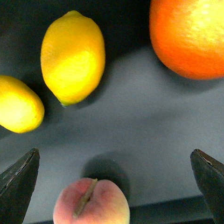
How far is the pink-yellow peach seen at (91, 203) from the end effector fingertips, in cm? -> 10 cm
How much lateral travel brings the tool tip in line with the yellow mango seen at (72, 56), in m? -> left: 0.03 m
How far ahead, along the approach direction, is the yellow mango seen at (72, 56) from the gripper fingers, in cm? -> 9 cm
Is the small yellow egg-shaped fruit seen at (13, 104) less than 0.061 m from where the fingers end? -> no
